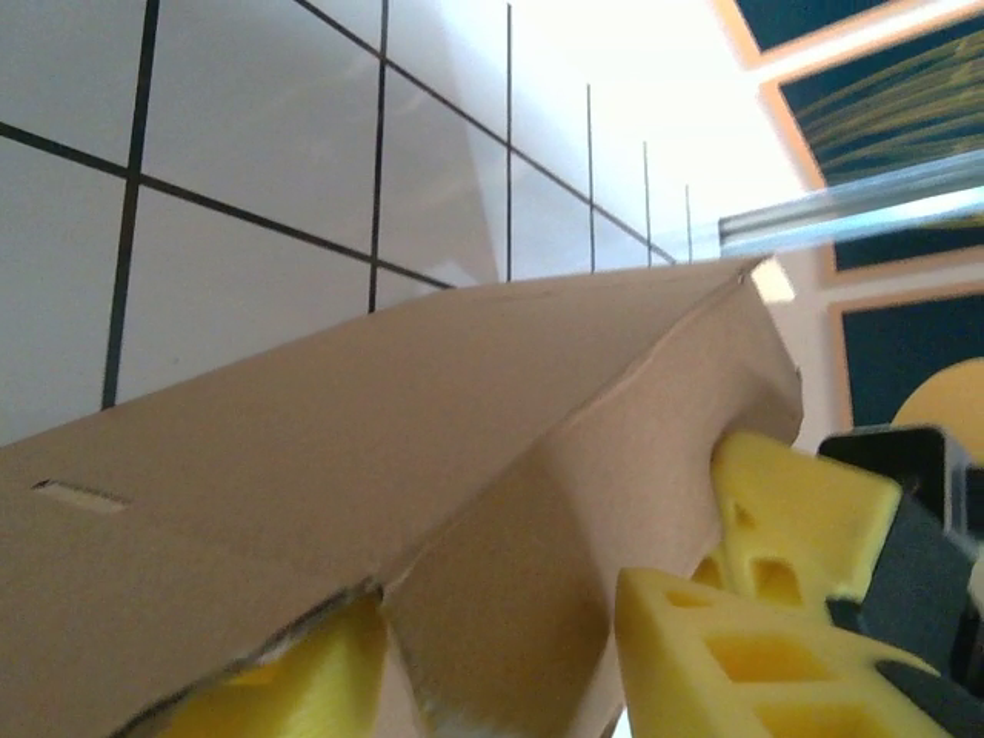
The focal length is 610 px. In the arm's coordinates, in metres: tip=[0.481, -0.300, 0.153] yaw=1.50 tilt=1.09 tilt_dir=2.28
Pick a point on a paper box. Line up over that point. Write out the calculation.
Paper box: at (462, 462)
Going straight down, the gripper lands at: (498, 593)
Offset right in the image: about -0.009 m
Offset up in the image: about 0.019 m
Image right, in the arm's axes = (cos(yaw), sin(yaw)) = (cos(1.50), sin(1.50)) = (0.071, 0.997)
Image up, in the arm's axes = (-sin(yaw), cos(yaw)) = (-0.997, 0.071)
Move = offset right * image right + offset up * image up = -0.009 * (0.071, 0.997) + 0.019 * (-0.997, 0.071) = (-0.020, -0.008) m
Goal = tip + move = (0.481, -0.300) + (-0.020, -0.008) = (0.461, -0.308) m
Length of the move = sqrt((-0.020)^2 + (-0.008)^2) = 0.022 m
Already lined up (within 0.02 m)? 0.022 >= 0.02, so no
